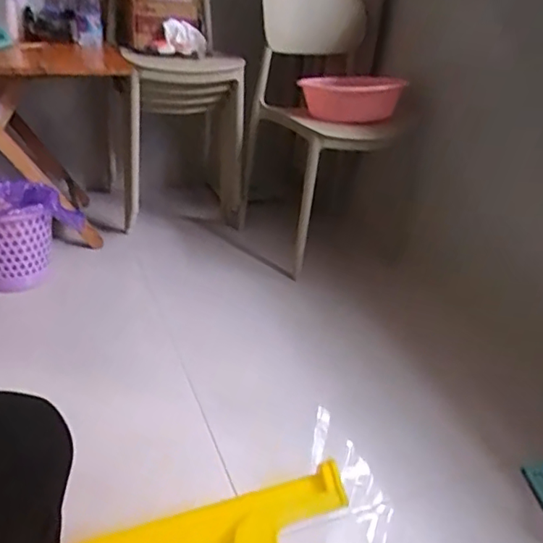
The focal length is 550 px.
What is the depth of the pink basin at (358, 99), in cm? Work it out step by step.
Opposite edges: (297, 85), (407, 85)
True size ≈ 31.5 cm
Size in the image = 407 - 297 = 110 px
Distance = focal length × true size / size in the image = 550 × 31.5 / 110 = 157.5 cm
